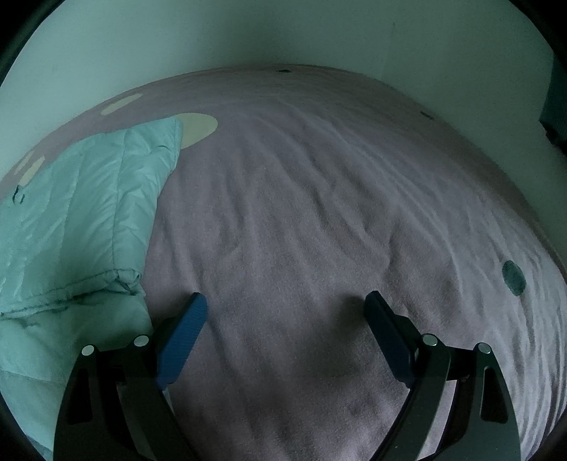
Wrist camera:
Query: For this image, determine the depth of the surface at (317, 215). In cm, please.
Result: approx. 15.9 centimetres
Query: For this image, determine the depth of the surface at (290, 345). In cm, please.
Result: approx. 10.4 centimetres
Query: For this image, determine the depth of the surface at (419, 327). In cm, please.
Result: approx. 10.7 centimetres
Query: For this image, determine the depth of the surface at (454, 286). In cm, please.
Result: approx. 12.3 centimetres
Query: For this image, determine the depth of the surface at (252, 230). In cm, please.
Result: approx. 14.8 centimetres
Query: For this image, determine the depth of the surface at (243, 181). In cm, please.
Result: approx. 17.8 centimetres
